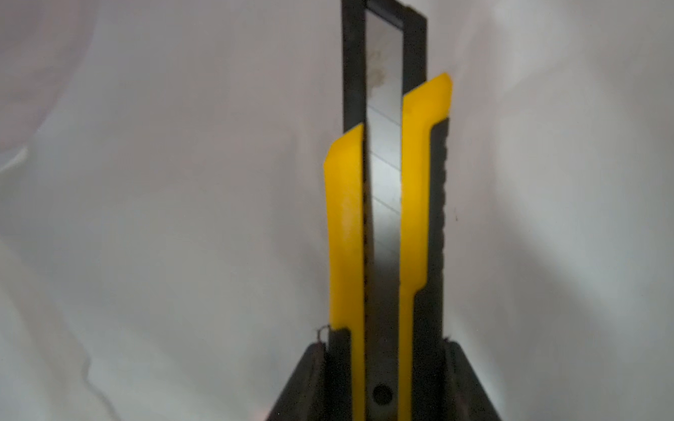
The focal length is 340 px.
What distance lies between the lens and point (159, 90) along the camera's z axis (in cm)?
18.8

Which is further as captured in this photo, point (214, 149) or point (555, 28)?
point (214, 149)

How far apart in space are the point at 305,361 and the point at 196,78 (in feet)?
0.501

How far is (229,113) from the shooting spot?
0.179 meters

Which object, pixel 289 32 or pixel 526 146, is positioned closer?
pixel 526 146

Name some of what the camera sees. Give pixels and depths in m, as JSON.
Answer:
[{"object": "yellow art knife", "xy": [384, 192], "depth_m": 0.077}]

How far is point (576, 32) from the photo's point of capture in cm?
14.0

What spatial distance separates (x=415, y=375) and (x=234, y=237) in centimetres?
12.2

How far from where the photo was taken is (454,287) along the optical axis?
15.6 cm

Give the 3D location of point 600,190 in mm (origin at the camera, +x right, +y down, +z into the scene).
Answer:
(120, -8, 140)

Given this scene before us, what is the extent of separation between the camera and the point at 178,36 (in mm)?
185

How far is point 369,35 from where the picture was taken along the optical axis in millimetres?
75

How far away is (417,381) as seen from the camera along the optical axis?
8.2 cm

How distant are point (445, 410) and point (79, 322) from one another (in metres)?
0.196

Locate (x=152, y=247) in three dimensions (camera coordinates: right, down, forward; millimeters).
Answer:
(-94, 16, 190)

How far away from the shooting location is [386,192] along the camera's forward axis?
7.7 cm

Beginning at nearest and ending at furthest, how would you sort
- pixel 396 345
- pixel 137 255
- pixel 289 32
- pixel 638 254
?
pixel 396 345 < pixel 638 254 < pixel 289 32 < pixel 137 255

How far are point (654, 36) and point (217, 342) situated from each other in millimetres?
249
